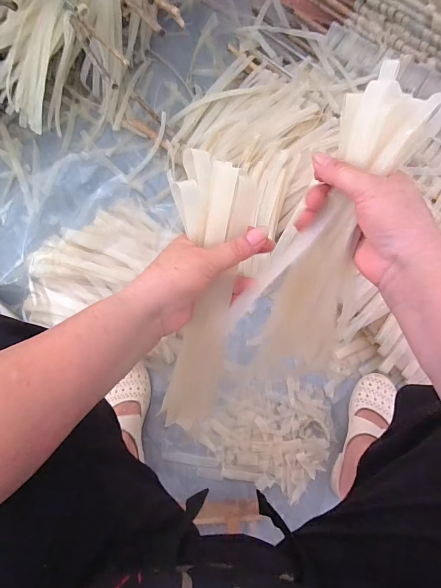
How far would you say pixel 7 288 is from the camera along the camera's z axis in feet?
2.543

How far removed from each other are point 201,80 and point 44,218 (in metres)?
0.610

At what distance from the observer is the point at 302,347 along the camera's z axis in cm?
35.5

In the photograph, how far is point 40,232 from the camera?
0.785 metres

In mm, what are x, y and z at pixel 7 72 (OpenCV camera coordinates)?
(-501, -519, 805)

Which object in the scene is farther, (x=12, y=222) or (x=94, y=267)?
(x=12, y=222)

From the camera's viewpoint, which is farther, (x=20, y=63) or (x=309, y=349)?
(x=20, y=63)

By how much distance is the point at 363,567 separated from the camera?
0.301 metres

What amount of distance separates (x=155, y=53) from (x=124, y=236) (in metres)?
0.666

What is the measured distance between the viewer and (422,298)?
0.240 m

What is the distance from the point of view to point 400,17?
0.867 m

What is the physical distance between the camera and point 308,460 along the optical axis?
0.654 metres

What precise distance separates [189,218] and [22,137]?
0.897 m

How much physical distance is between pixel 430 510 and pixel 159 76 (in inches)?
45.67

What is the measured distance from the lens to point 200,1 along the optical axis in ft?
3.713

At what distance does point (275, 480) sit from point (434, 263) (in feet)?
1.835

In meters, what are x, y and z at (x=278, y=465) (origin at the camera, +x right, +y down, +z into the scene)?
(0.111, 0.331, 0.653)

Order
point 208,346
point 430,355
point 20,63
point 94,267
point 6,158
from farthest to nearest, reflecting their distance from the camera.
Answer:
1. point 6,158
2. point 20,63
3. point 94,267
4. point 208,346
5. point 430,355

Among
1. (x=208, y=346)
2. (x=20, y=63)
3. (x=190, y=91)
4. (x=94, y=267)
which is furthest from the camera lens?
(x=190, y=91)

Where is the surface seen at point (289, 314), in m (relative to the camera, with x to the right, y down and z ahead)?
(0.070, 0.021, 0.348)

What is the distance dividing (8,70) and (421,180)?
987 millimetres

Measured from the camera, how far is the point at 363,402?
66.4 cm
